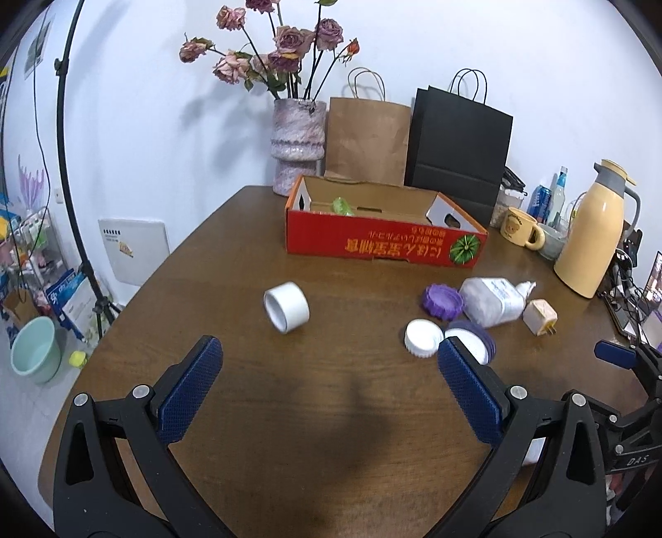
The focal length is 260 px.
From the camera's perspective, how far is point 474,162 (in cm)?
51.4

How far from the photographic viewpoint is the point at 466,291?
286 millimetres

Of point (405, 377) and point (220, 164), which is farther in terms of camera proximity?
point (220, 164)

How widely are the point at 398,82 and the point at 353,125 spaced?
0.18 metres

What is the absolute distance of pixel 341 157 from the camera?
0.59m

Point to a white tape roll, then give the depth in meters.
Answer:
(286, 307), 0.222 meters

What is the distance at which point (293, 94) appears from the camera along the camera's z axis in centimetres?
45.9

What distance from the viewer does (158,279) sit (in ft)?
0.94

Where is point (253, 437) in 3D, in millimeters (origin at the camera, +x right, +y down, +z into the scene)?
(-56, 129, 150)

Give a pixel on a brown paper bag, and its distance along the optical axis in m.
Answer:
(366, 139), 0.552 m

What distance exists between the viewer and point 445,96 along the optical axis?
0.45m

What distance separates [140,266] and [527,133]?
1481mm

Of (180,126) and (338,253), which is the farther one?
(180,126)

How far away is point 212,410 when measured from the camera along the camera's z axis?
0.531ft

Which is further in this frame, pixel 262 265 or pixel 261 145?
pixel 261 145

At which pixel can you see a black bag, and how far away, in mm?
(456, 147), 503 mm

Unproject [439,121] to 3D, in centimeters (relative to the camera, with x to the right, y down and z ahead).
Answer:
(24.9, -32.1, 47.7)

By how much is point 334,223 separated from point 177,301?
0.738 ft

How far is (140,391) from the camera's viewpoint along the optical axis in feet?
0.19

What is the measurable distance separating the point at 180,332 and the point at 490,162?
0.70 meters
